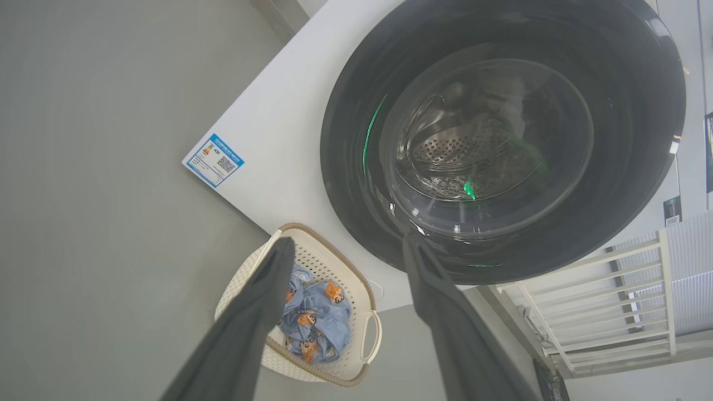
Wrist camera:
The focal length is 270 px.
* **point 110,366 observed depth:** 32.9 centimeters
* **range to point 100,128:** 43.0 centimeters
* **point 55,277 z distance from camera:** 32.2 centimeters
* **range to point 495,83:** 36.0 centimeters
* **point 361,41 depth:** 31.9 centimeters
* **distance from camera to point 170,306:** 41.1 centimeters
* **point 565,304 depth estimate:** 162.6 centimeters
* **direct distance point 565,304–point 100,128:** 220.7 centimeters
